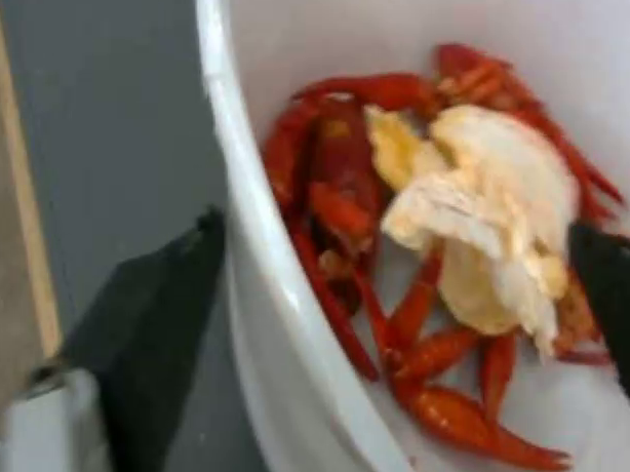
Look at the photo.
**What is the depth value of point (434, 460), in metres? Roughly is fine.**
About 0.17 metres from the camera.

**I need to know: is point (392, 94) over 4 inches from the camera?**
Yes.

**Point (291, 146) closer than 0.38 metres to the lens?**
Yes.

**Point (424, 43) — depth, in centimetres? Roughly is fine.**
22 centimetres.

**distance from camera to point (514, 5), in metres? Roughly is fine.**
0.22 metres.

